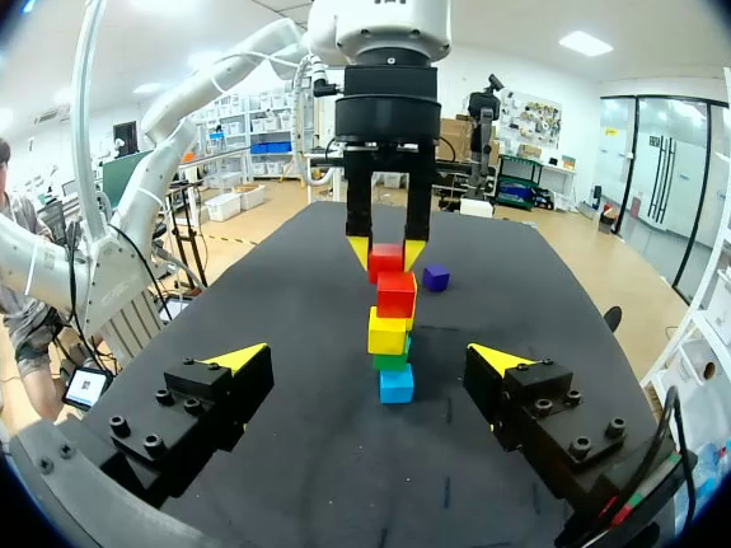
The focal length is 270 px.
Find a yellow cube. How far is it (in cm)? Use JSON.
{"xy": [385, 332], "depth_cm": 21.1}
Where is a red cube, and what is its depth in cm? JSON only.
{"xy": [397, 285], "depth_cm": 21.7}
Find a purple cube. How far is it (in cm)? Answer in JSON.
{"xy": [436, 275], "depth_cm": 40.2}
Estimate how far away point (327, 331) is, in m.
0.324
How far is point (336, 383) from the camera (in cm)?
25.4
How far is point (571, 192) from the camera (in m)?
4.058
